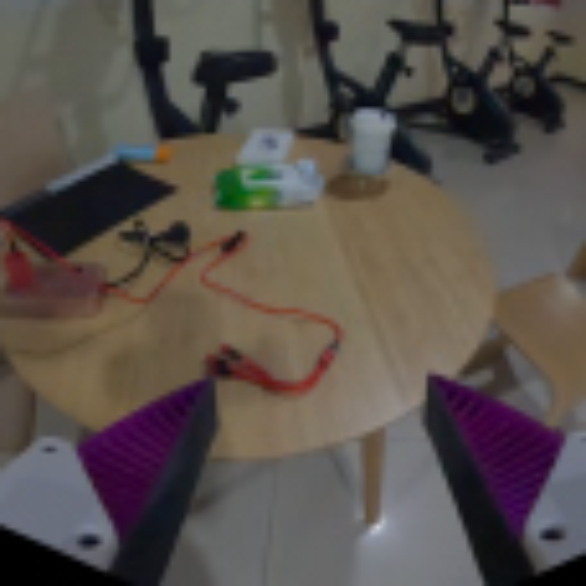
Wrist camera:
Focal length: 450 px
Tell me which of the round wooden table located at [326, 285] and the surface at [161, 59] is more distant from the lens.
surface at [161, 59]
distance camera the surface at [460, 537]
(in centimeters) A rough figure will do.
107
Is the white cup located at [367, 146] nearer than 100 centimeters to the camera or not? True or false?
True.
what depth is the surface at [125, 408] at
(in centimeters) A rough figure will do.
49
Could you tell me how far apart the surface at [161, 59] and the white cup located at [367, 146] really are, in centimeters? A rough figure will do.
126
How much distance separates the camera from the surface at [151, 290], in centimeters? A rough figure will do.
65
